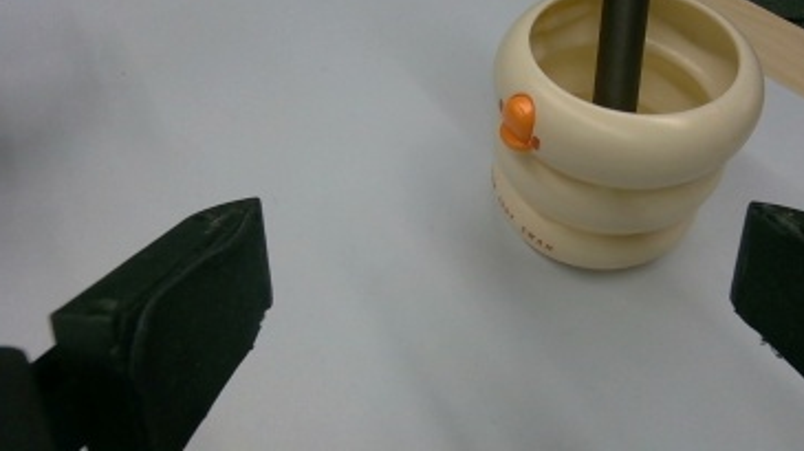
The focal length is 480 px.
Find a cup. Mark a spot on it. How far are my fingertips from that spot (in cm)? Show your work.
Where the fingertips would meet: at (497, 214), depth ≈ 11.2 cm
Cup: at (626, 144), depth ≈ 16.1 cm
Ahead = object depth - fingertip depth = 16.1 - 11.2 = 4.9 cm
Right of the fingertips ≈ 4.7 cm
Down from the fingertips ≈ -2.1 cm
Total distance = √(ahead² + right² + down²) = √(4.9² + 4.7² + (-2.1)²) = 7.1 cm
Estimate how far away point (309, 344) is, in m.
0.218
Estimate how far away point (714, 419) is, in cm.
19.3
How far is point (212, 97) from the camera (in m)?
0.320
